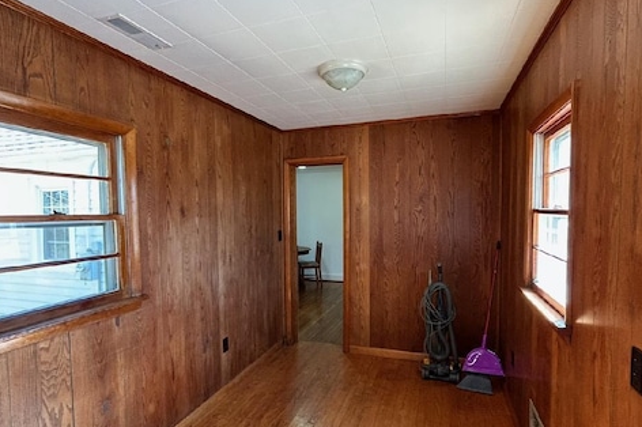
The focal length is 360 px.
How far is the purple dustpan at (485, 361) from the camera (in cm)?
317.3
